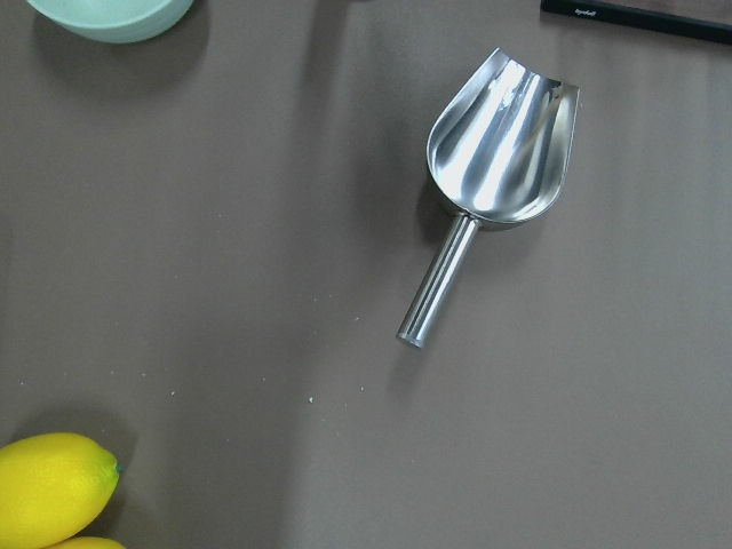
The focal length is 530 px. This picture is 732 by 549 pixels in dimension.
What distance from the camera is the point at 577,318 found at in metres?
0.386

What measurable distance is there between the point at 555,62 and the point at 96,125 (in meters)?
0.354

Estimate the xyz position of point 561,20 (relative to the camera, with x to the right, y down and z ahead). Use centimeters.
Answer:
(15.3, -20.0, 41.7)

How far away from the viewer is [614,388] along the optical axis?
1.247 ft

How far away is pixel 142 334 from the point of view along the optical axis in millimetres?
377

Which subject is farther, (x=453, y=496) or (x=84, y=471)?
(x=453, y=496)

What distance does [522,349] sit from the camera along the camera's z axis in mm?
382

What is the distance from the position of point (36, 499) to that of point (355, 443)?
196mm

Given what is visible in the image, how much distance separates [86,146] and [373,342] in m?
0.259

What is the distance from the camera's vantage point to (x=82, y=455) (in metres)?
0.328

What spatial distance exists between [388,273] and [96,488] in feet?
0.765

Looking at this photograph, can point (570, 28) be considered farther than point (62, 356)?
Yes

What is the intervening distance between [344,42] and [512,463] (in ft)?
1.106

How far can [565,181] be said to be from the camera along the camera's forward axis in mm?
399

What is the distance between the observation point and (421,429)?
373 mm

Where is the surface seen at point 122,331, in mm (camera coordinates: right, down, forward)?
(-174, 42, 377)

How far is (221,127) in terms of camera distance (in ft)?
1.309

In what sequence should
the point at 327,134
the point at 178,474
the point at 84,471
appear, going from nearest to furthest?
the point at 84,471 < the point at 178,474 < the point at 327,134

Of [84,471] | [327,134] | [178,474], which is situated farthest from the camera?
[327,134]

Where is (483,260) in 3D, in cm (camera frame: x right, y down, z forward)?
(8.5, -0.9, 39.0)

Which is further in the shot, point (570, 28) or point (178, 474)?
point (570, 28)

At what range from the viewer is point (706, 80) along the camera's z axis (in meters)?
0.413

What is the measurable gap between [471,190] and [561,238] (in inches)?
3.23
